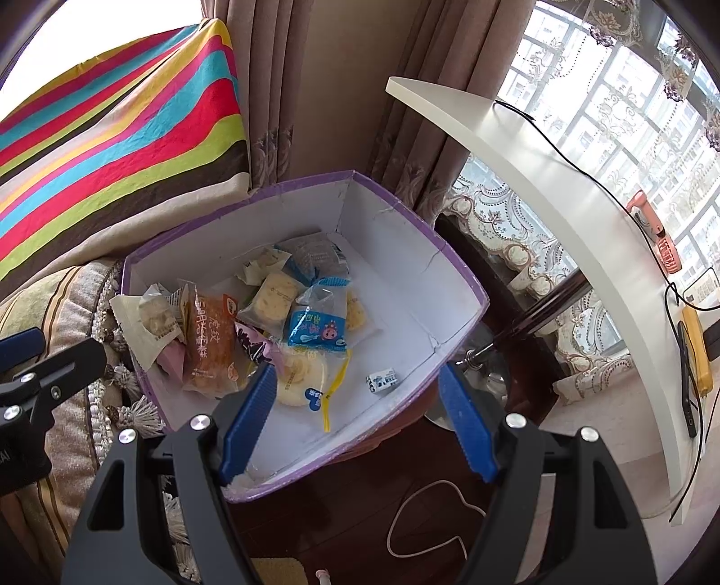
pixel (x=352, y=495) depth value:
63 cm
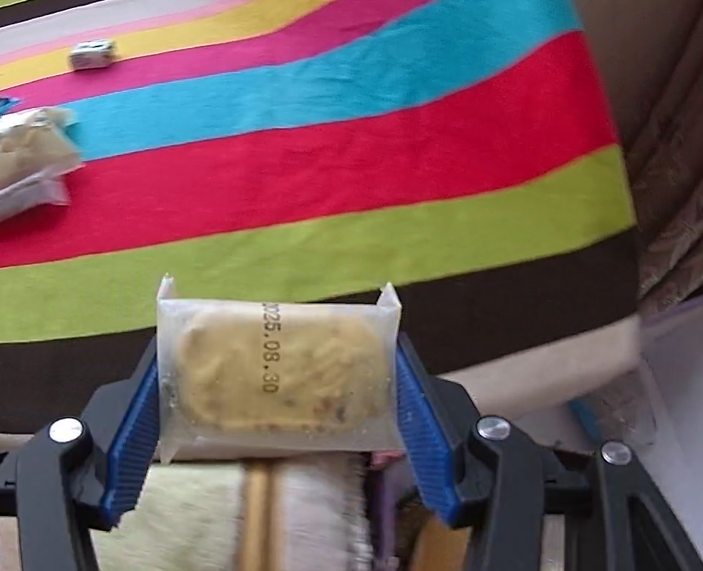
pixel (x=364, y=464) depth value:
18 cm
